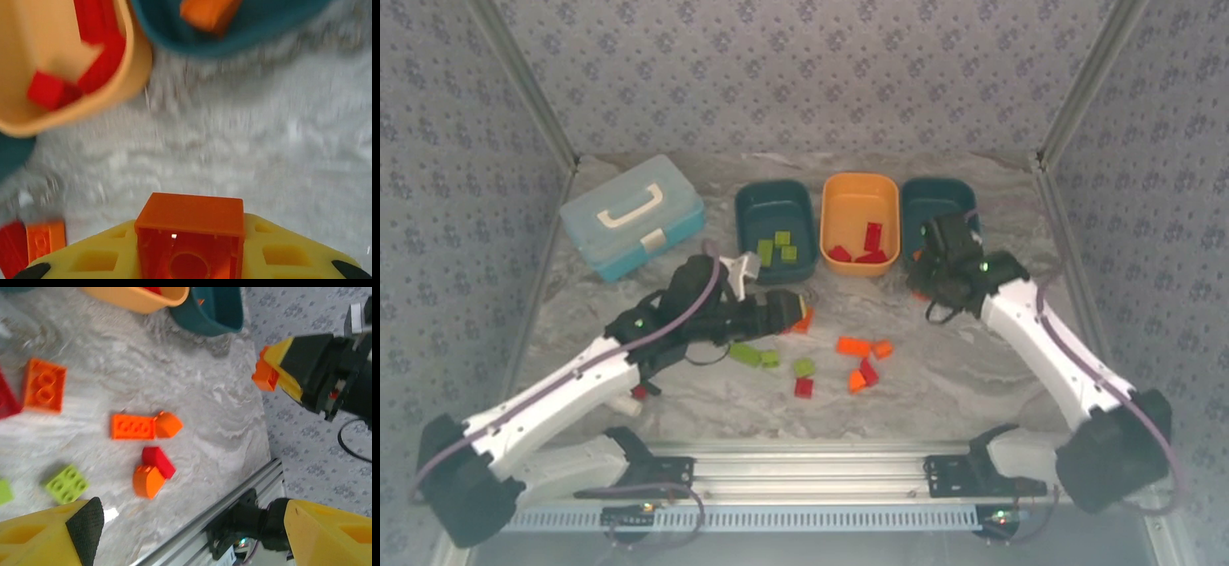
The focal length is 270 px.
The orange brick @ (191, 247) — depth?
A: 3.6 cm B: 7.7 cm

B

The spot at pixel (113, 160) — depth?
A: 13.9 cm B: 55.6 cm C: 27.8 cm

C

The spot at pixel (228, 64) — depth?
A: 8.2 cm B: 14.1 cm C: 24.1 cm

C

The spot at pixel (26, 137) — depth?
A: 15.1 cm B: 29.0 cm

B

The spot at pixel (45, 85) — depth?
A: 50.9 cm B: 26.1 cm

B

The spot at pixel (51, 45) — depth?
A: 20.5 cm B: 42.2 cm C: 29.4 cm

C

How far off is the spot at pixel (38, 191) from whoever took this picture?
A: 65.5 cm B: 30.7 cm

B

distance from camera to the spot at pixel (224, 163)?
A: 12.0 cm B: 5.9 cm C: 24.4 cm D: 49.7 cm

C

